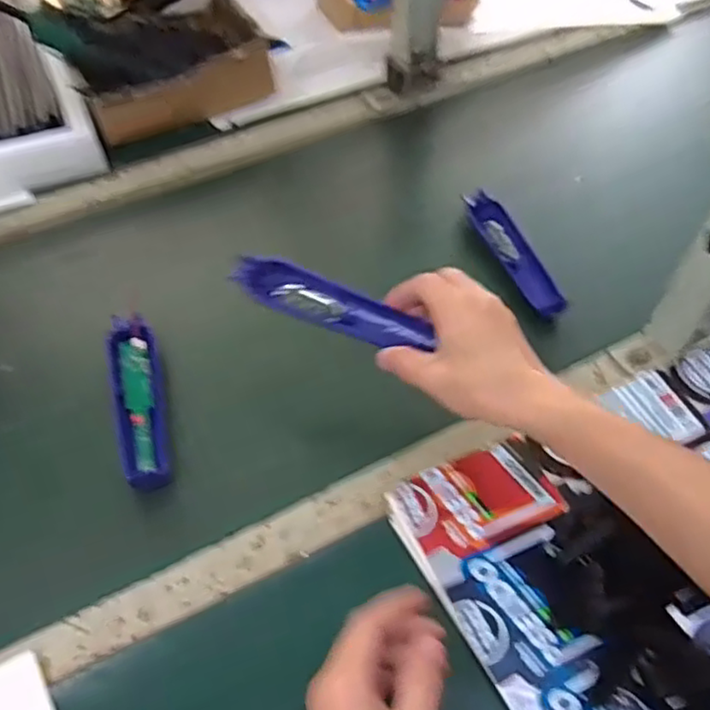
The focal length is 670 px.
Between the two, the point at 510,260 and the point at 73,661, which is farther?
the point at 510,260

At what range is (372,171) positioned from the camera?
0.837 metres

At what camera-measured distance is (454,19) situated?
871 mm

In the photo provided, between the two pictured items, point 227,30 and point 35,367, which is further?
point 227,30

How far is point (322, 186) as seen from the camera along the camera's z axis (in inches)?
32.09

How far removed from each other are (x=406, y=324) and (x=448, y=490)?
12.7 cm

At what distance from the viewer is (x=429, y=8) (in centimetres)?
74.9

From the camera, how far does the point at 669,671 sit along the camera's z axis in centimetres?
40.8

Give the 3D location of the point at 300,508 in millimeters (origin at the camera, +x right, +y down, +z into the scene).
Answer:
(-41, 116, 495)

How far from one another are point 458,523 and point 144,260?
17.55 inches

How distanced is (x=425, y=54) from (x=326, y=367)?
37.3 cm

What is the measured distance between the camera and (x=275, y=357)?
77.8 centimetres

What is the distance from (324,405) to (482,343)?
1.277 ft

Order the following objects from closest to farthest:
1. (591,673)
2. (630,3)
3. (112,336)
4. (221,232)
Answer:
1. (591,673)
2. (112,336)
3. (221,232)
4. (630,3)

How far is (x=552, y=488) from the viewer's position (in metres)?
0.491

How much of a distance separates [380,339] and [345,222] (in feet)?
1.173

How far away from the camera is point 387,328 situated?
0.505 meters

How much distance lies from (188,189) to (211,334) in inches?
6.31

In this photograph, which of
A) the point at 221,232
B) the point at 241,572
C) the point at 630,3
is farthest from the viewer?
the point at 630,3

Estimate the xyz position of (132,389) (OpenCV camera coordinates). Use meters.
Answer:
(-0.188, 0.031, 0.569)

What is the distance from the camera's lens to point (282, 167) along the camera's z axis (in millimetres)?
795

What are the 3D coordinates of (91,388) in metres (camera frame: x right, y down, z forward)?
(-0.255, 0.034, 0.650)

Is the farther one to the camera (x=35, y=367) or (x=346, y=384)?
(x=346, y=384)
